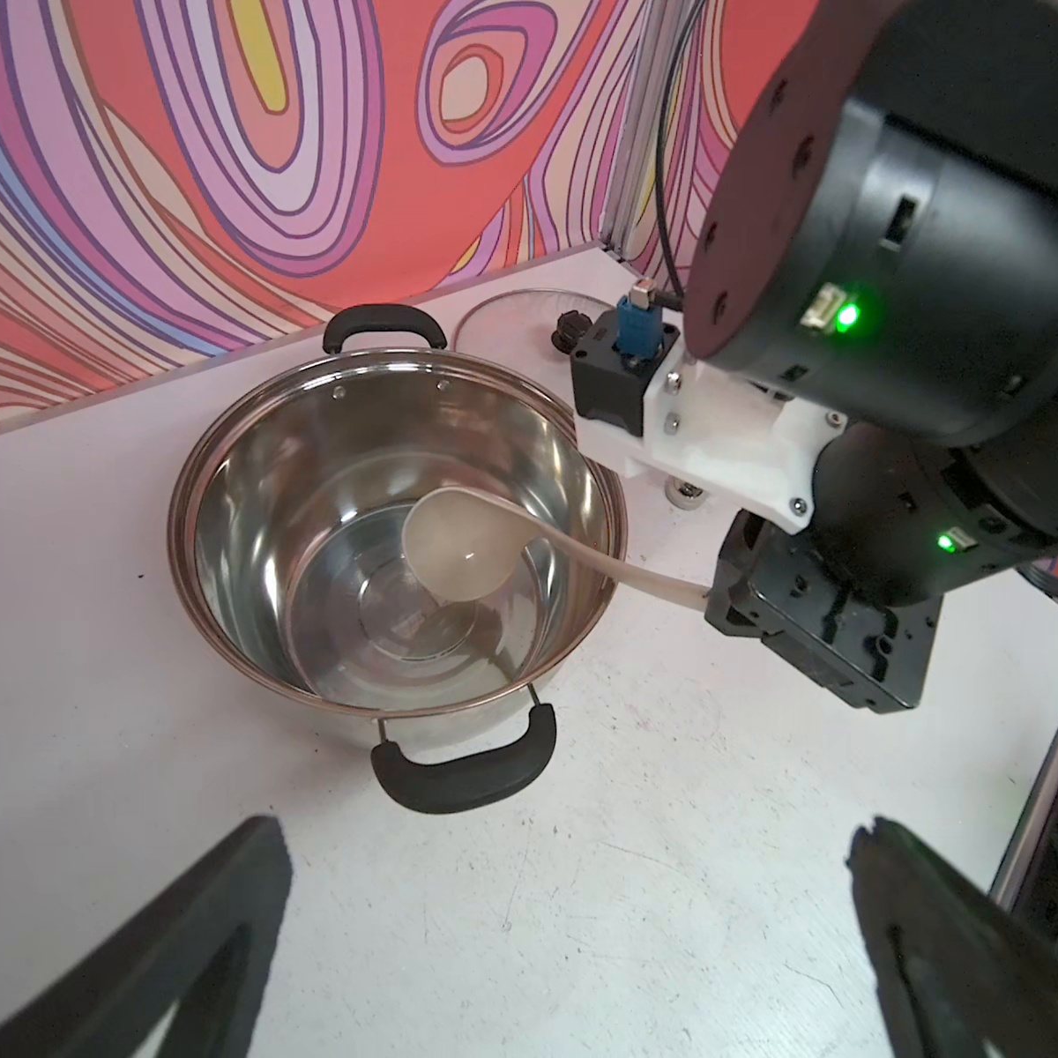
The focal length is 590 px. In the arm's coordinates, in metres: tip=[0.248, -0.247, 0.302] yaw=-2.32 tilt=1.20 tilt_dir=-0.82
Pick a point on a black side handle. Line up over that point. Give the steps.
Black side handle: pixel (366, 317)
Going straight down, the gripper lands at: (467, 1008)
Offset right in the picture ≈ -0.123 m
Offset up in the picture ≈ 0.358 m
Picture right, in the arm's axes = (cos(yaw), sin(yaw)) = (cos(-2.32), sin(-2.32)) = (-0.681, -0.732)
Picture up, in the arm's axes = (-sin(yaw), cos(yaw)) = (0.732, -0.681)
Move = offset right × picture right + offset up × picture up = -0.123 × (-0.681, -0.732) + 0.358 × (0.732, -0.681) = (0.346, -0.154) m
New position = tip + move = (0.248, -0.247) + (0.346, -0.154) = (0.594, -0.401) m
Distance to move = √(0.346² + (-0.154)²) = 0.379 m
Already lined up (within 0.02 m)? 0.379 ≥ 0.02, so no
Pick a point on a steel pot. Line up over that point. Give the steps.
Steel pot: pixel (313, 465)
Going straight down, the gripper lands at: (467, 1008)
Offset right in the picture ≈ -0.144 m
Offset up in the picture ≈ 0.274 m
Picture right, in the arm's axes = (cos(yaw), sin(yaw)) = (cos(-2.32), sin(-2.32)) = (-0.681, -0.732)
Picture up, in the arm's axes = (-sin(yaw), cos(yaw)) = (0.732, -0.681)
Move = offset right × picture right + offset up × picture up = -0.144 × (-0.681, -0.732) + 0.274 × (0.732, -0.681) = (0.299, -0.081) m
New position = tip + move = (0.248, -0.247) + (0.299, -0.081) = (0.547, -0.328) m
Distance to move = √(0.299² + (-0.081)²) = 0.310 m
Already lined up (within 0.02 m)? 0.310 ≥ 0.02, so no
